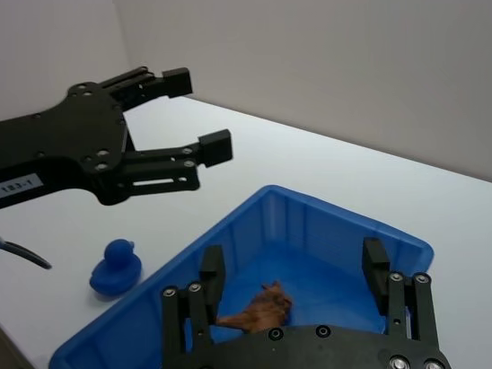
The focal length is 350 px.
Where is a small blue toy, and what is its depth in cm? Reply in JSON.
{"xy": [115, 267], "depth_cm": 34.6}
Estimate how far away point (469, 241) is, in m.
0.40
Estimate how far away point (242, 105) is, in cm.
71.5
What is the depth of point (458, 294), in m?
0.34
